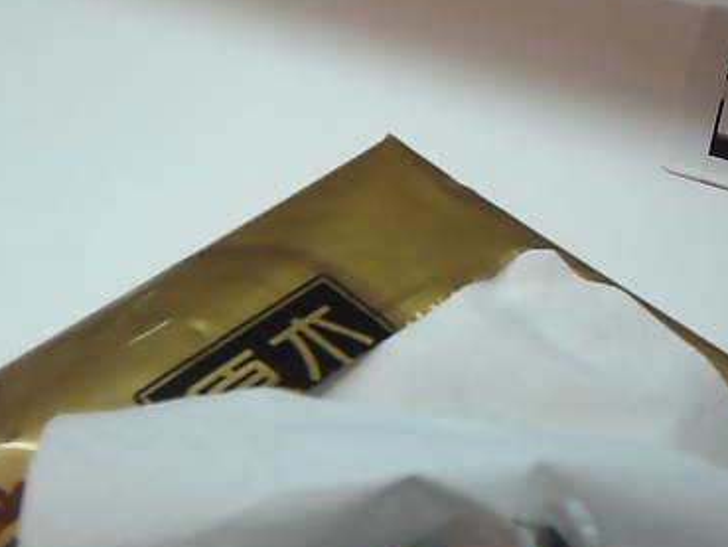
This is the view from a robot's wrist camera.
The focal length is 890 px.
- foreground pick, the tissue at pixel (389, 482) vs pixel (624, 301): the tissue at pixel (389, 482)
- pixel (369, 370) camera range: 147 mm
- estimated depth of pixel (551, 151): 291 mm
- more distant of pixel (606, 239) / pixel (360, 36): pixel (360, 36)
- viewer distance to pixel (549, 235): 263 mm
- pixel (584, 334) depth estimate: 154 mm
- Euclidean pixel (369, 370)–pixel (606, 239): 139 mm
